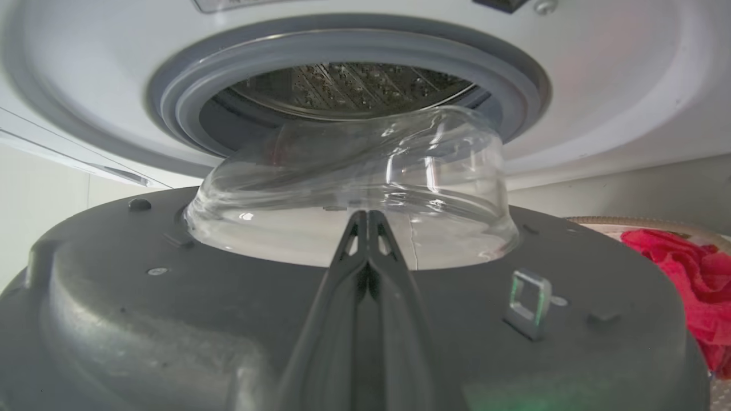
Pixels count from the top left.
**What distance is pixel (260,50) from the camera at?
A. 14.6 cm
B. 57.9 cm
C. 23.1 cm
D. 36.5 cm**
A

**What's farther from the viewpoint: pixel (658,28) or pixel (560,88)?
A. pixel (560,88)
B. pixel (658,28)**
A

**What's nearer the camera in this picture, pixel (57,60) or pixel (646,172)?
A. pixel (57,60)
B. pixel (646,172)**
A

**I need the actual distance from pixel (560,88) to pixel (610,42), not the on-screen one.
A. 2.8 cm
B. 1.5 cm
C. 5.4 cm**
C

